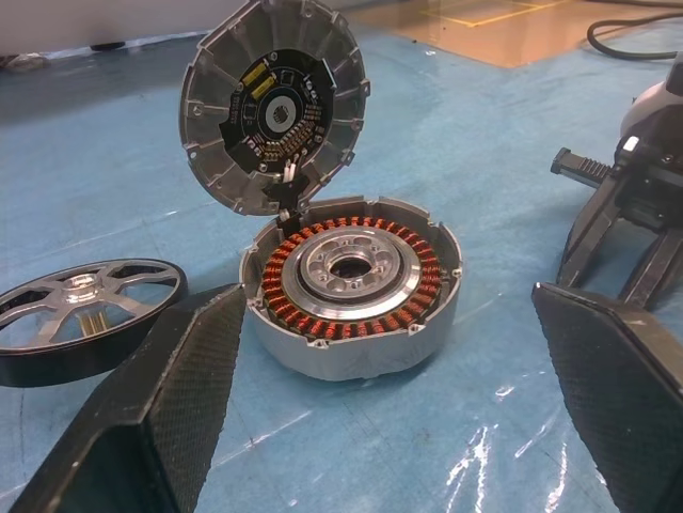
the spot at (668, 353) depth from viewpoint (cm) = 6.5
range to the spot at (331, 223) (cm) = 21.2
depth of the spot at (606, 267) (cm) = 21.6
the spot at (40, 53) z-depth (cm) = 59.6
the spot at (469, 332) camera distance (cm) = 18.9
